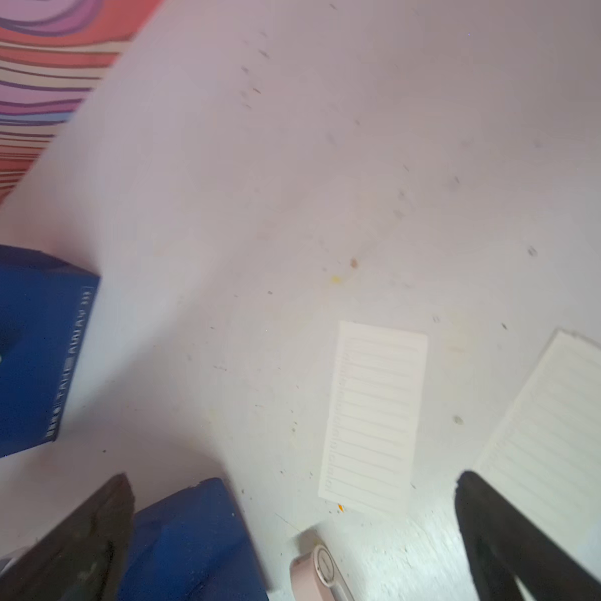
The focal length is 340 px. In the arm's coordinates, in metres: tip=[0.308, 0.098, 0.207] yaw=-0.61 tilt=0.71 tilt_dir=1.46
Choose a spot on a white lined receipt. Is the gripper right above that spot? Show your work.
White lined receipt: pixel (381, 357)
Going straight down, the gripper lands at: (391, 402)
Gap right in the image ≈ -0.007 m
Gap up in the image ≈ 0.033 m
Image right, in the arm's axes = (cos(yaw), sin(yaw)) = (cos(-0.61), sin(-0.61)) = (0.820, -0.573)
Image up, in the arm's axes = (-sin(yaw), cos(yaw)) = (0.573, 0.820)
Move = gap right × image right + gap up × image up = -0.007 × (0.820, -0.573) + 0.033 × (0.573, 0.820) = (0.013, 0.031) m
New position = tip + move = (0.308, 0.098) + (0.013, 0.031) = (0.321, 0.129) m
Length of the move = √(0.013² + 0.031²) = 0.034 m
Lined up (within 0.02 m)? 0.034 ≥ 0.02, so no
